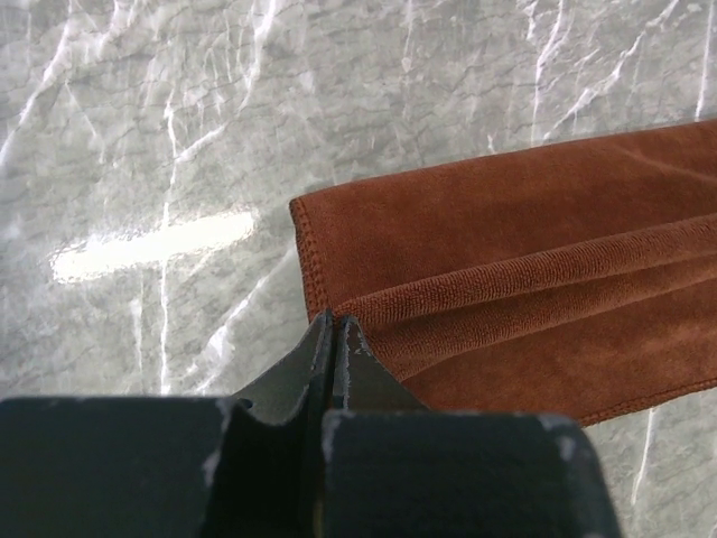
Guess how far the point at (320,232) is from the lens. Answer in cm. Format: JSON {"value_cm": 21.6}
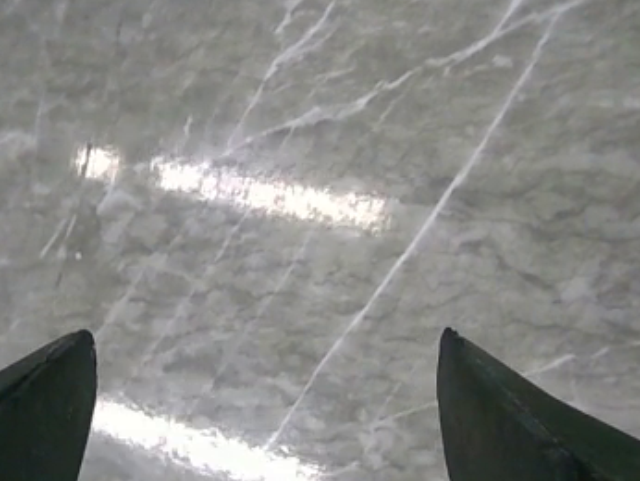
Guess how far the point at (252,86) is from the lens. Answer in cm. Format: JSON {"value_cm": 36.2}
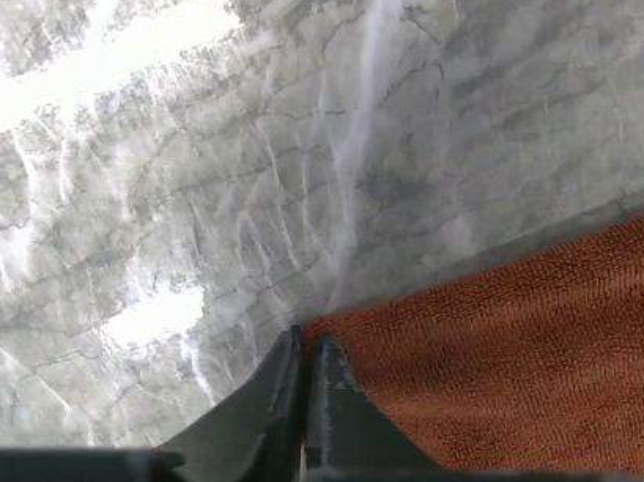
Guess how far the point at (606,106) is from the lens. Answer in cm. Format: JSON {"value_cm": 13.4}
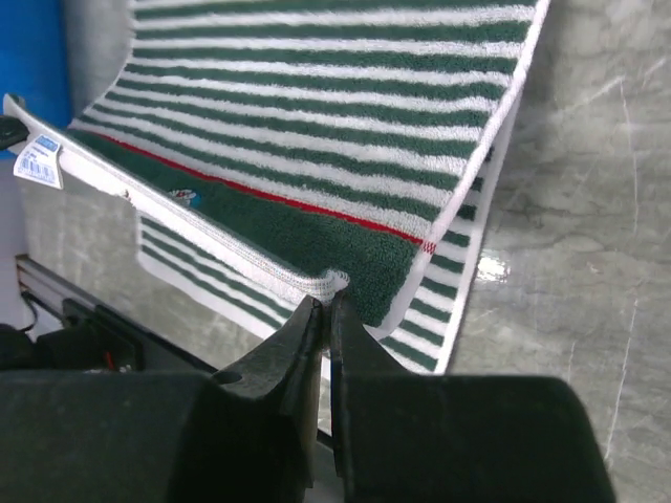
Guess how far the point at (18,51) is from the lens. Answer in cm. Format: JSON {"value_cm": 43.1}
